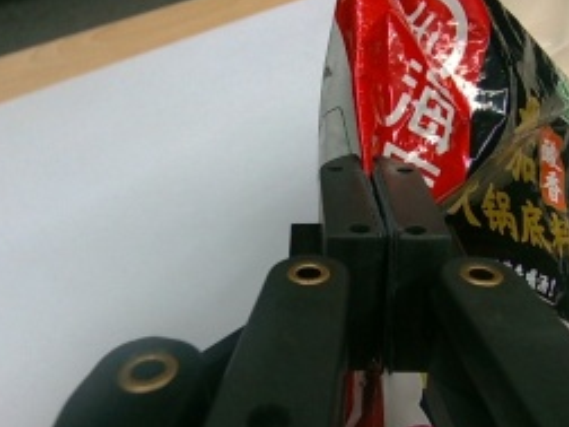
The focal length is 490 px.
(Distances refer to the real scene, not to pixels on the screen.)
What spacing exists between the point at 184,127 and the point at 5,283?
13.2 centimetres

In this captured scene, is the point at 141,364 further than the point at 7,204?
No

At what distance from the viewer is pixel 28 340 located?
0.742 ft

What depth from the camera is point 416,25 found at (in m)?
0.123

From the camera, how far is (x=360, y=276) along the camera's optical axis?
82 mm

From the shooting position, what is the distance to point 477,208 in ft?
0.416

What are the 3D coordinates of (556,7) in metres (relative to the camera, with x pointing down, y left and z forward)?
(-0.160, -0.211, 0.360)

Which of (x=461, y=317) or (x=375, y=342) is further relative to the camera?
(x=375, y=342)

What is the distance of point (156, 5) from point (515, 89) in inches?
66.62

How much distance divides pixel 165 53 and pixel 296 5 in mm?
123

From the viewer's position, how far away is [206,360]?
0.067 meters

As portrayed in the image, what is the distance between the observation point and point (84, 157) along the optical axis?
29.6 centimetres

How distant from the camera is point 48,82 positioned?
0.351 meters

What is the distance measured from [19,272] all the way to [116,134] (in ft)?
0.330

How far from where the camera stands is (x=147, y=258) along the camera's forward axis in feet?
0.837

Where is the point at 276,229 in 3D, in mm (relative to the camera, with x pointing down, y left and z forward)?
(9, 3, 270)

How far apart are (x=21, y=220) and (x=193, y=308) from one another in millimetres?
104

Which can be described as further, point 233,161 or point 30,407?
point 233,161

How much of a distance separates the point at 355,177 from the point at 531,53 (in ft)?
0.265

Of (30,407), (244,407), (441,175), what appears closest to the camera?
(244,407)

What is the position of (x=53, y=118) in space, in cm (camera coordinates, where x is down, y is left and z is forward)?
(-5.8, 13.9, 31.3)

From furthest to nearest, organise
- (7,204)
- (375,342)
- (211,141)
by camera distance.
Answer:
(211,141) → (7,204) → (375,342)

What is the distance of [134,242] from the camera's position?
10.25 inches
